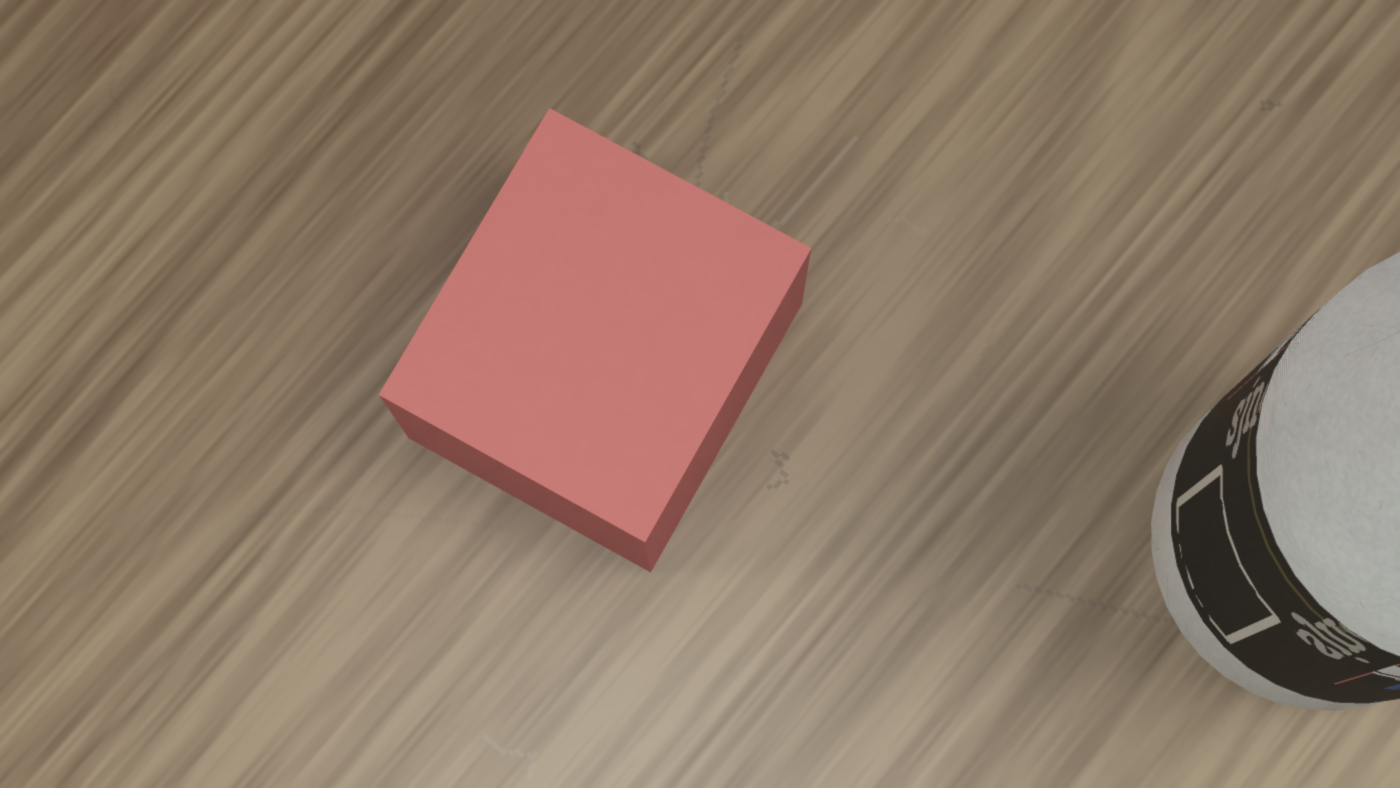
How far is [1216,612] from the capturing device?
0.306 meters

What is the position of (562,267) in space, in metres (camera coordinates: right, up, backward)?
(-0.018, 0.017, -0.309)

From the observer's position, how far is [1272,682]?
313mm

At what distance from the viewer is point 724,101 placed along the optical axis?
346 millimetres

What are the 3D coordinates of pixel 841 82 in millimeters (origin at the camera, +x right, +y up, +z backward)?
(21, 46, -346)

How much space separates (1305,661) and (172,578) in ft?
0.510

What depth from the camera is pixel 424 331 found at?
0.307 meters

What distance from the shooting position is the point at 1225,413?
0.296 metres

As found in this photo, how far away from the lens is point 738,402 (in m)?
0.324

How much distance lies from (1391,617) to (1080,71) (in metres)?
0.119

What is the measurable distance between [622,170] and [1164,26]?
9.1cm

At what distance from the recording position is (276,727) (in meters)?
0.328

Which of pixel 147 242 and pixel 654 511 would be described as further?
pixel 147 242

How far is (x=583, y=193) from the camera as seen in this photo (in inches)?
12.23

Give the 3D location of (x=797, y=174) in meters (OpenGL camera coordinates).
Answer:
(0.014, 0.032, -0.344)

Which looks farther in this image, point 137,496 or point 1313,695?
point 137,496

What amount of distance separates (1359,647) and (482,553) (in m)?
0.124

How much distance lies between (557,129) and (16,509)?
96 mm

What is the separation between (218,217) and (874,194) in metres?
0.096

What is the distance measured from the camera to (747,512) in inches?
13.13
